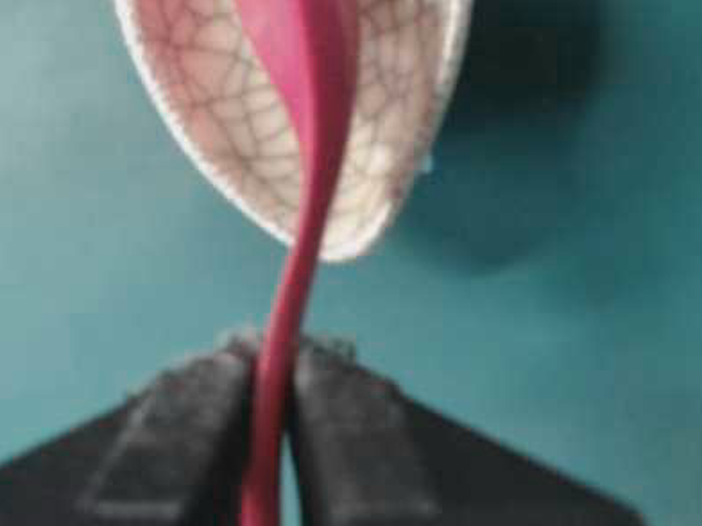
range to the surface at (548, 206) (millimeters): 214
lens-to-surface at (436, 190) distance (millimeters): 218
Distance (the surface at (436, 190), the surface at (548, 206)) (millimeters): 21
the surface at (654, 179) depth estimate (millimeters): 210
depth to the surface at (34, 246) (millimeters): 233
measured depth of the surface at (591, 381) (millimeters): 214
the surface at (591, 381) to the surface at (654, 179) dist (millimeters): 38
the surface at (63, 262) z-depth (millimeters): 232
